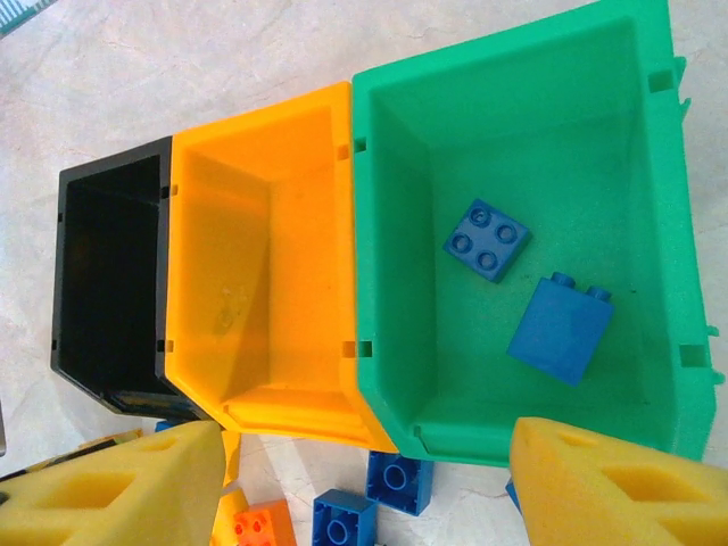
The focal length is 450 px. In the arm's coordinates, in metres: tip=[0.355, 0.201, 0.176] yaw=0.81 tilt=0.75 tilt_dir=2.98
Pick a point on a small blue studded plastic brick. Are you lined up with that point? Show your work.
Small blue studded plastic brick: at (489, 239)
Spot straight below the gripper: (508, 378)
Offset right in the image ≈ -0.002 m
Offset up in the image ≈ 0.070 m
Image right, in the arm's axes = (cos(yaw), sin(yaw)) = (cos(0.81), sin(0.81)) = (0.689, 0.724)
Image up, in the arm's axes = (-sin(yaw), cos(yaw)) = (-0.724, 0.689)
Move = offset right × image right + offset up × image up = -0.002 × (0.689, 0.724) + 0.070 × (-0.724, 0.689) = (-0.052, 0.047) m
Goal = tip + move = (0.355, 0.201) + (-0.052, 0.047) = (0.303, 0.248) m
Length of the move = √((-0.052)² + 0.047²) = 0.070 m
Lined up (within 0.02 m)? 0.070 ≥ 0.02, so no
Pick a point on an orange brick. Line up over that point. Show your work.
Orange brick: at (264, 523)
Spot straight below the gripper: (508, 378)
Offset right in the image ≈ -0.150 m
Offset up in the image ≈ -0.093 m
Image right, in the arm's axes = (cos(yaw), sin(yaw)) = (cos(0.81), sin(0.81)) = (0.689, 0.724)
Image up, in the arm's axes = (-sin(yaw), cos(yaw)) = (-0.724, 0.689)
Move = offset right × image right + offset up × image up = -0.150 × (0.689, 0.724) + (-0.093) × (-0.724, 0.689) = (-0.036, -0.173) m
Goal = tip + move = (0.355, 0.201) + (-0.036, -0.173) = (0.319, 0.028) m
Length of the move = √((-0.036)² + (-0.173)²) = 0.177 m
Lined up to begin with (within 0.02 m)? 0.177 ≥ 0.02, so no
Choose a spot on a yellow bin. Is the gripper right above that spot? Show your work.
Yellow bin: at (262, 349)
Spot straight below the gripper: (508, 378)
Offset right in the image ≈ -0.158 m
Offset up in the image ≈ 0.015 m
Image right, in the arm's axes = (cos(yaw), sin(yaw)) = (cos(0.81), sin(0.81)) = (0.689, 0.724)
Image up, in the arm's axes = (-sin(yaw), cos(yaw)) = (-0.724, 0.689)
Move = offset right × image right + offset up × image up = -0.158 × (0.689, 0.724) + 0.015 × (-0.724, 0.689) = (-0.120, -0.104) m
Goal = tip + move = (0.355, 0.201) + (-0.120, -0.104) = (0.235, 0.097) m
Length of the move = √((-0.120)² + (-0.104)²) = 0.159 m
Lined up (within 0.02 m)? 0.159 ≥ 0.02, so no
